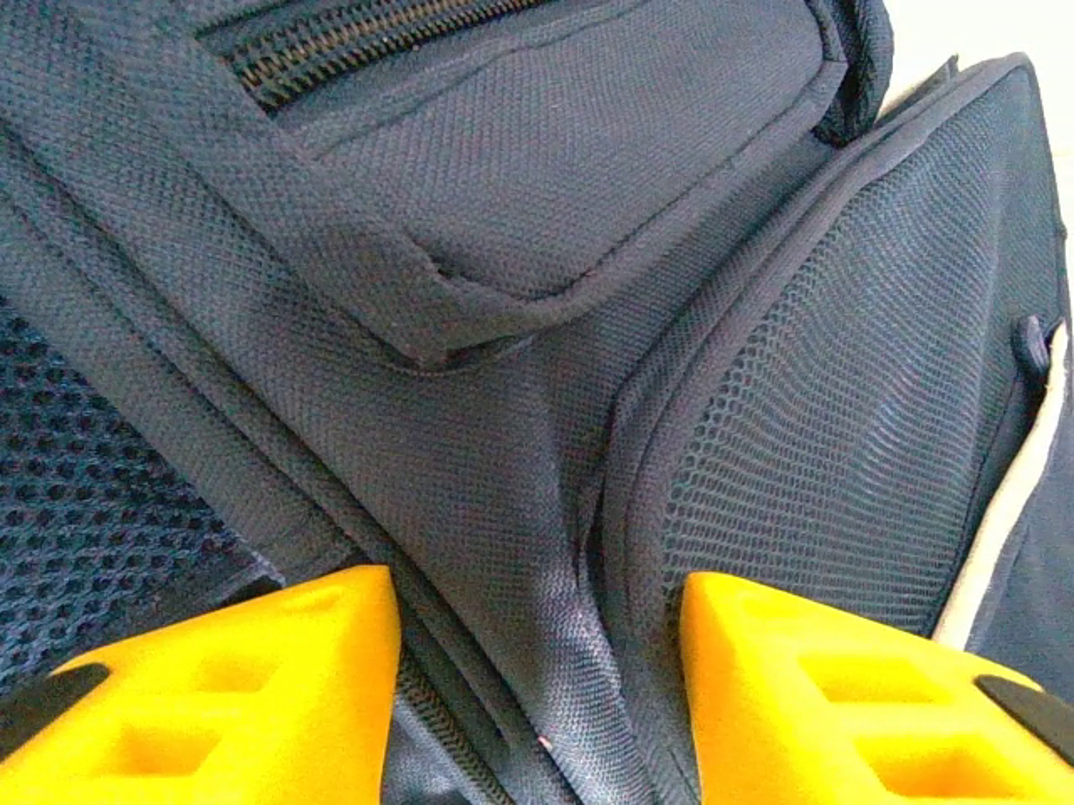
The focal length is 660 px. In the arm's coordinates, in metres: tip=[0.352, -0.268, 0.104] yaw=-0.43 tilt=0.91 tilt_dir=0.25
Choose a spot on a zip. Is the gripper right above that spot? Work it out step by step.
Zip: at (333, 42)
Where the gripper would land: (534, 602)
Gap right in the image: about -0.028 m
Gap up in the image: about 0.075 m
Image right, in the arm's axes = (cos(yaw), sin(yaw)) = (cos(-0.43), sin(-0.43)) = (0.909, -0.417)
Image up, in the arm's axes = (-sin(yaw), cos(yaw)) = (0.417, 0.909)
Move = gap right * image right + gap up * image up = -0.028 * (0.909, -0.417) + 0.075 * (0.417, 0.909) = (0.006, 0.080) m
Target = tip + move = (0.352, -0.268) + (0.006, 0.080) = (0.358, -0.188) m
Distance to move = sqrt(0.006^2 + 0.080^2) = 0.080 m
Lined up (within 0.02 m)? 0.080 >= 0.02, so no
